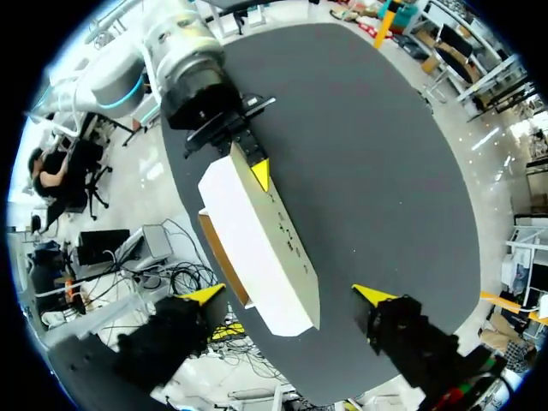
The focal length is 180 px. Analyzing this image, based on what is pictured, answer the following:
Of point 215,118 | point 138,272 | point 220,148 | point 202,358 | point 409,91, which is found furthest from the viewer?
point 202,358

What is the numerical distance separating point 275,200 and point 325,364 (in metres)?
0.406

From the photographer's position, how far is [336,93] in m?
0.334

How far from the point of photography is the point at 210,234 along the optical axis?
0.330 meters

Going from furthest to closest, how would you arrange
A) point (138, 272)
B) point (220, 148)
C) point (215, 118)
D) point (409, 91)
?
point (138, 272) > point (409, 91) > point (220, 148) > point (215, 118)

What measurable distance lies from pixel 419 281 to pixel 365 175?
0.282m

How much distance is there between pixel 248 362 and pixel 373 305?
157.3 centimetres

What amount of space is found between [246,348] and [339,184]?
4.487 ft

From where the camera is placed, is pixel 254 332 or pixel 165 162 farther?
pixel 165 162

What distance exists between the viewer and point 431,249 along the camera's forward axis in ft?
1.054

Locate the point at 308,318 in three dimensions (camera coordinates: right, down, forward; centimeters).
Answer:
(2.1, 9.5, 15.4)

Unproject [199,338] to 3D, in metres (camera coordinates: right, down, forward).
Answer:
(-0.040, 0.055, 0.062)

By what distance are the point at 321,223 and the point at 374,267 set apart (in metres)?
0.146

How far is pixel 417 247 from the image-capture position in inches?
12.73

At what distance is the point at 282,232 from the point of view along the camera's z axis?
219 millimetres

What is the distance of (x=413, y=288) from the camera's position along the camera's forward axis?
322 mm

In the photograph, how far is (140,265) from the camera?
818mm

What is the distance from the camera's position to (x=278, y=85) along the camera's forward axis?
1.112 ft

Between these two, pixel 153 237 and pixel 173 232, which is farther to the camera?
pixel 173 232

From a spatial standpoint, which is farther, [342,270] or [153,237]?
[153,237]

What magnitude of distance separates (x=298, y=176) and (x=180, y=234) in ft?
3.306

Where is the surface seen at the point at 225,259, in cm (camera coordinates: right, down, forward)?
(-11.9, 7.8, 33.2)

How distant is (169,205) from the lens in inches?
44.30
